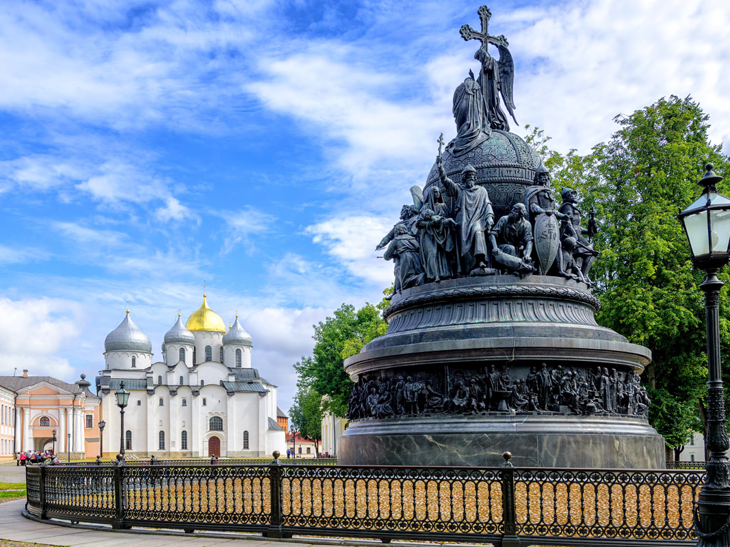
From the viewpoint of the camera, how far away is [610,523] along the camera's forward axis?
9280mm

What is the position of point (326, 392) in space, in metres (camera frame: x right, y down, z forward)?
(-2.38, 7.35, 51.17)

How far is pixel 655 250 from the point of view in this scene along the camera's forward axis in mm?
27640

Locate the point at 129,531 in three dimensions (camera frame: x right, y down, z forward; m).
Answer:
(-3.34, 3.67, 11.57)

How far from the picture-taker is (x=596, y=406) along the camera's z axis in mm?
15872

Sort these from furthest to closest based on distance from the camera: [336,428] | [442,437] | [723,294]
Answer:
[336,428] > [723,294] > [442,437]

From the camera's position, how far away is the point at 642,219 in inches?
1161

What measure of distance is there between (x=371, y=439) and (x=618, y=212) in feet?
57.4

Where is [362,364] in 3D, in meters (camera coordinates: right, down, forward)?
(-0.05, 1.94, 17.73)

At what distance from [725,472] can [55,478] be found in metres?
10.3

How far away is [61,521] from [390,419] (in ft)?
21.2

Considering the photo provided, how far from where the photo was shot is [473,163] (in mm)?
19128

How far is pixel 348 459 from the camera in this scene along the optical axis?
1759 cm

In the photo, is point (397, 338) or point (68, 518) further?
point (397, 338)

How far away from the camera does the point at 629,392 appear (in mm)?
16832

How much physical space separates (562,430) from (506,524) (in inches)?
236

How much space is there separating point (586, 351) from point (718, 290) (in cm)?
809

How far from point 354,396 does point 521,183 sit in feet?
20.1

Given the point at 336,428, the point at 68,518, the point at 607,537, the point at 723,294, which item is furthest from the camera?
the point at 336,428

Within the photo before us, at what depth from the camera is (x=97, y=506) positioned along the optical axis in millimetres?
12218

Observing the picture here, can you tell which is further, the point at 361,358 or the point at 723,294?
the point at 723,294

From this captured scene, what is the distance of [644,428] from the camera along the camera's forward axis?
16.8 m
